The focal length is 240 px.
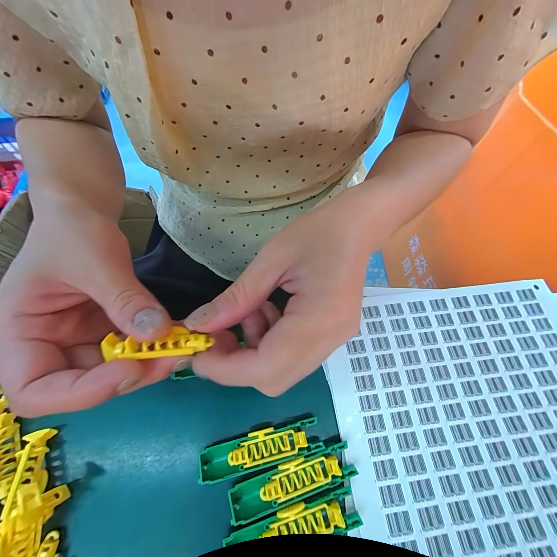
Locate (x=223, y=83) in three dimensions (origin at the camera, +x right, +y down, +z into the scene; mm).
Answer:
(-34, -122, 150)

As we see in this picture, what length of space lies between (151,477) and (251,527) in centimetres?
6.9

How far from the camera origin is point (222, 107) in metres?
0.164

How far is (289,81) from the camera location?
0.147 m

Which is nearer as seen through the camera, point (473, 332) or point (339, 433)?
point (339, 433)

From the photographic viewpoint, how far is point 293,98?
0.155 m

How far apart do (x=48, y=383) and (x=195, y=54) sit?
182mm

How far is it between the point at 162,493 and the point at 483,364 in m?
0.245

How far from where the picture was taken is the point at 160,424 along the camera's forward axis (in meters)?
0.165

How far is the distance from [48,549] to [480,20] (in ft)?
1.242

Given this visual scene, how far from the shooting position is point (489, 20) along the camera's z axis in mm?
131

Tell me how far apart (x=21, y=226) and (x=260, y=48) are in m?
0.756

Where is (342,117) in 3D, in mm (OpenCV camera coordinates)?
(46, -115, 171)

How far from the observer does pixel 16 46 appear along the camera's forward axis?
0.166 m

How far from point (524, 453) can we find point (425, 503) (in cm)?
7.8

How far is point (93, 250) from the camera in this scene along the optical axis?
12.4 cm

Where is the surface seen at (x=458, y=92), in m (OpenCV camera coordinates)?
(0.125, -0.129, 0.166)

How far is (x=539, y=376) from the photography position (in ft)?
0.605

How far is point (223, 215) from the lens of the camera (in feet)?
0.970

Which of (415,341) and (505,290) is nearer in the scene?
(415,341)

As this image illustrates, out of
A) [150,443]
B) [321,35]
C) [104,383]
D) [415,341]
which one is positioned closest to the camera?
[104,383]

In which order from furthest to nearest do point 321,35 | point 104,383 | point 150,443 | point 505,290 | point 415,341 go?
point 505,290
point 415,341
point 150,443
point 321,35
point 104,383

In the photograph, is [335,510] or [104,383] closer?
[104,383]
